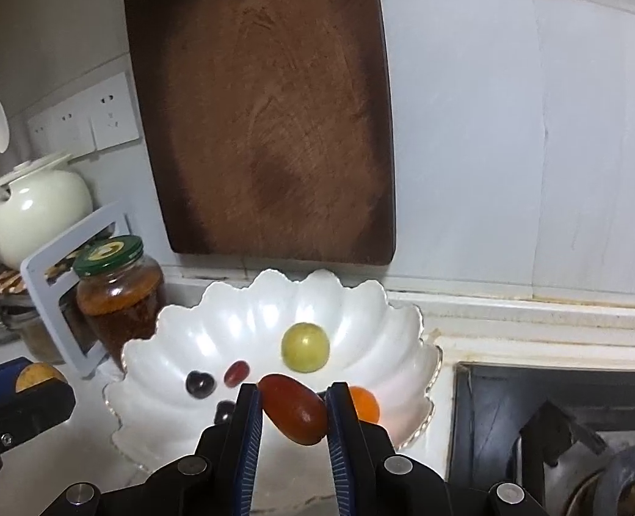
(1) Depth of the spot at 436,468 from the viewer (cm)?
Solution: 25.1 cm.
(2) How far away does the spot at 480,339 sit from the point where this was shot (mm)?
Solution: 381 mm.
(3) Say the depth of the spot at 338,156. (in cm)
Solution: 32.8 cm.
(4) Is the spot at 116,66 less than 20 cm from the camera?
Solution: No.
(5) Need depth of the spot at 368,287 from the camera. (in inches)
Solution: 15.1 in.
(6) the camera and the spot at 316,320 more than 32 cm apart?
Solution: Yes.
